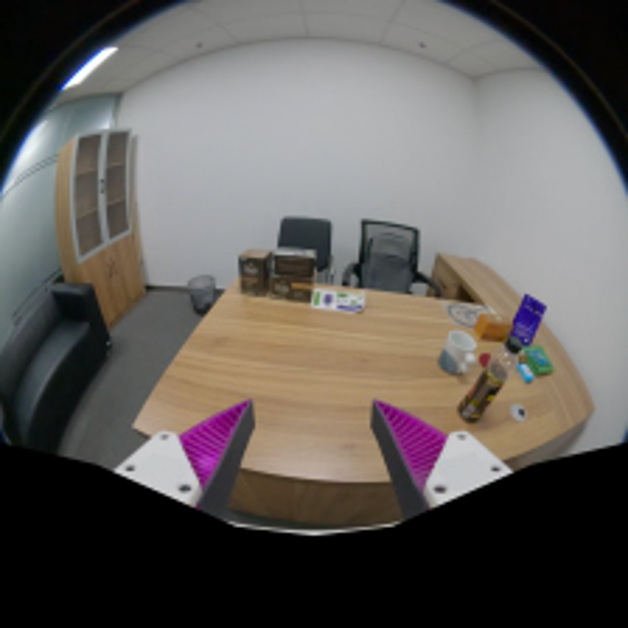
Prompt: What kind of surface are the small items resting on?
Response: They are resting on a light brown wooden desktop.

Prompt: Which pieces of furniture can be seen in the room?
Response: A desk, two chairs, a cabinet and a sofa

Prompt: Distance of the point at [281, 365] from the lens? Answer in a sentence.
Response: In this image, the depth of the point at [281, 365] is roughly 60 cm.

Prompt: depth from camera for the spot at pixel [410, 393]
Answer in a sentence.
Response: The depth at the spot at pixel [410, 393] is 54 cm.

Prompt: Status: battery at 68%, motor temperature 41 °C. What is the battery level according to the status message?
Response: The battery level is 68%.

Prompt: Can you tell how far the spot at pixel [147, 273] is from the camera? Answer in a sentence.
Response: The spot at pixel [147, 273] has a depth from the camera of 223 cm.

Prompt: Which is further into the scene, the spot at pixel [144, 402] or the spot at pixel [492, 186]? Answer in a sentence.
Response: Depth comparison of the spot at pixel [144, 402] and the spot at pixel [492, 186]: the farther is the spot at pixel [492, 186].

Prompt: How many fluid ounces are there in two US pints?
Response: 32 fluid ounces

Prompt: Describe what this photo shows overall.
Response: A gripper with two magenta-lined fingers faces a wooden desk in an office with white walls. Several items sit on the desk, including brown boxes, a mug and a bottle of dark liquid. Two chairs stand behind the desk, with a tall cabinet and a black sofa off to the left.

